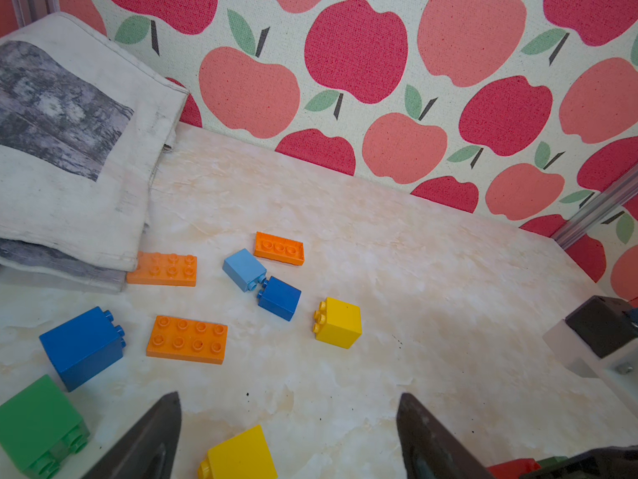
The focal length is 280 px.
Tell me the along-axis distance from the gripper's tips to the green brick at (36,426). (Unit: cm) 3.9
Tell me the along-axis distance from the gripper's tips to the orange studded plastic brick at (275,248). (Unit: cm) 25.3
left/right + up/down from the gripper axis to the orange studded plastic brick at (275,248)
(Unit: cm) left by 1.6, then down by 7.5
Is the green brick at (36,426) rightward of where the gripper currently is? No.
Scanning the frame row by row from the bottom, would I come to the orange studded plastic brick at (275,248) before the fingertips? No.
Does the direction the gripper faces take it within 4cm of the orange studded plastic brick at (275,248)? No.
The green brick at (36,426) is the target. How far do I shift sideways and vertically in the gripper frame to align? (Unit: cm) left by 14.7, then down by 7.3
